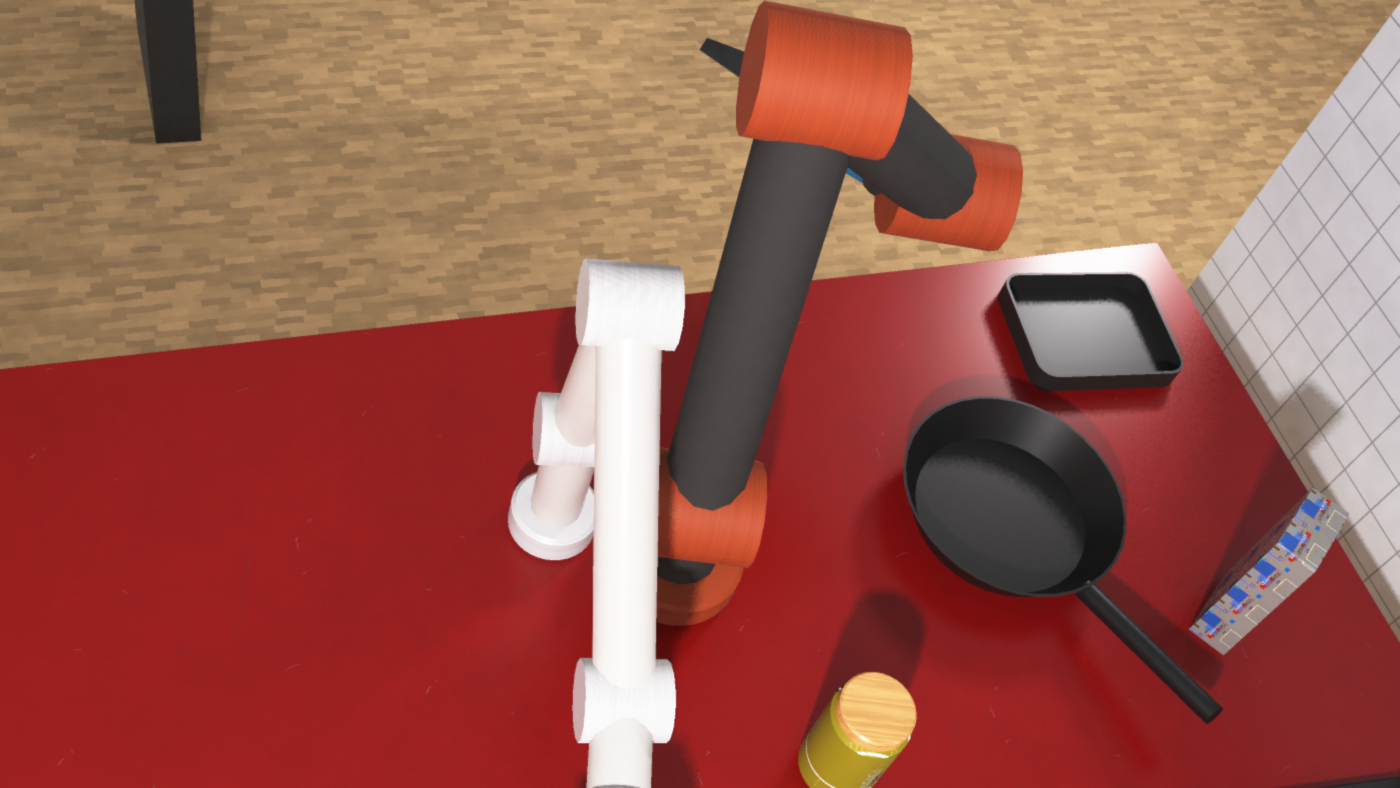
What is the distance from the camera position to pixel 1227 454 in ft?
5.541

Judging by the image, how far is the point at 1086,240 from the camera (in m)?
3.085

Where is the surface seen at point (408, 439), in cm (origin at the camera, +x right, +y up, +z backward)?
(-28.3, -4.4, -146.4)

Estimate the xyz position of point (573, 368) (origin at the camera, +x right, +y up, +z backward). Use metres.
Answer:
(-0.100, 0.020, -1.194)

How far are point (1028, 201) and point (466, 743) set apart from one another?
2.138 meters

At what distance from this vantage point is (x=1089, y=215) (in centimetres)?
313.2

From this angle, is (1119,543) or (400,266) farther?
(400,266)

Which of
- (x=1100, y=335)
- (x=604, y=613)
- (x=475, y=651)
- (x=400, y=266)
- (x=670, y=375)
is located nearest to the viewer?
(x=604, y=613)

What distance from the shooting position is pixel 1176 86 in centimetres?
345.9

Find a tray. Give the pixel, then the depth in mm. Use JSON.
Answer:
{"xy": [1089, 331], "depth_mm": 1750}

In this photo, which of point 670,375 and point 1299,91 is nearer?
point 670,375

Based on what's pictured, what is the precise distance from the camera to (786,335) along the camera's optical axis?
1207 millimetres

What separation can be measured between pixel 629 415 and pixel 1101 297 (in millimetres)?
879

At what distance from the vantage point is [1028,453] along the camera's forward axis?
1620mm

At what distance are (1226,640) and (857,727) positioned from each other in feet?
1.571

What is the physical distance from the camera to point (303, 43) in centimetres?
292.3

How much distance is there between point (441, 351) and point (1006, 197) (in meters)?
0.587

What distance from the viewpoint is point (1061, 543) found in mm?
1559

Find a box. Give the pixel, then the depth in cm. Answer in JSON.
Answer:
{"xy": [1270, 571], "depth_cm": 142.3}
